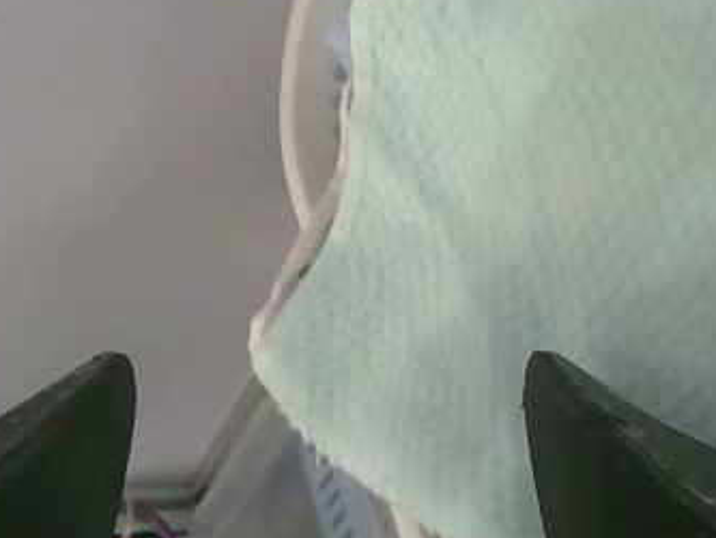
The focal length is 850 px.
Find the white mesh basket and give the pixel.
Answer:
(319, 54)

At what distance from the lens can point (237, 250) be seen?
0.44 meters

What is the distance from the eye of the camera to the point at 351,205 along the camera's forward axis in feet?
0.69

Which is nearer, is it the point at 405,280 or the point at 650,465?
the point at 650,465

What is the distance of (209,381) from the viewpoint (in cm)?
52.1

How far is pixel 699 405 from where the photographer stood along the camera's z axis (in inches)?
5.21

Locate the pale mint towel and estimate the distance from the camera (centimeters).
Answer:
(695, 162), 13.8 centimeters

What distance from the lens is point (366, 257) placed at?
0.21m

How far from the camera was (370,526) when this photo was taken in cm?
39.0

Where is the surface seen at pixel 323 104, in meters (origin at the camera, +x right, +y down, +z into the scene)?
(-0.013, -0.062, 0.316)

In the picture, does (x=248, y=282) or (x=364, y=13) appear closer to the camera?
(x=364, y=13)

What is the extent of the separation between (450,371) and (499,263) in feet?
0.09

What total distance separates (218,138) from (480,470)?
25.2cm

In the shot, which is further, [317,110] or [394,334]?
[317,110]

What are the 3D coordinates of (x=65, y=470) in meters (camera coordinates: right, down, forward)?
(-0.037, 0.026, 0.108)

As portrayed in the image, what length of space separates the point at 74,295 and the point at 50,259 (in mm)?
30

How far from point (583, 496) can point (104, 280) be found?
1.175 ft

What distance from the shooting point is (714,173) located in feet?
0.44

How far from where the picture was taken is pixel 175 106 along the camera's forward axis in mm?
366
